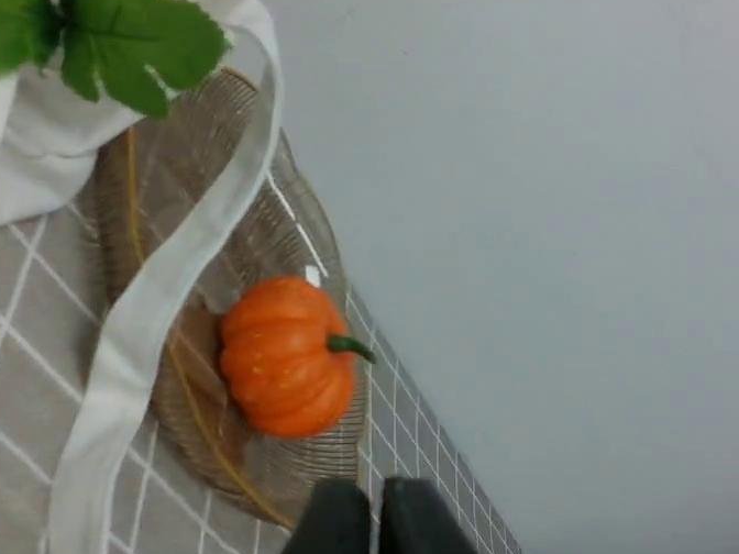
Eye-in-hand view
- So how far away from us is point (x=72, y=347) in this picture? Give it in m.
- 0.38 m.
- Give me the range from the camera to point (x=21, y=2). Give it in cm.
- 28 cm.
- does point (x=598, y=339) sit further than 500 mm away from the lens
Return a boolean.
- True
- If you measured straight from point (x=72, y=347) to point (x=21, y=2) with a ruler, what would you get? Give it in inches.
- 6 in.
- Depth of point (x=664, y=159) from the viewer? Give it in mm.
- 643 mm.
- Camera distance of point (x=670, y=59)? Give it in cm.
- 60 cm.
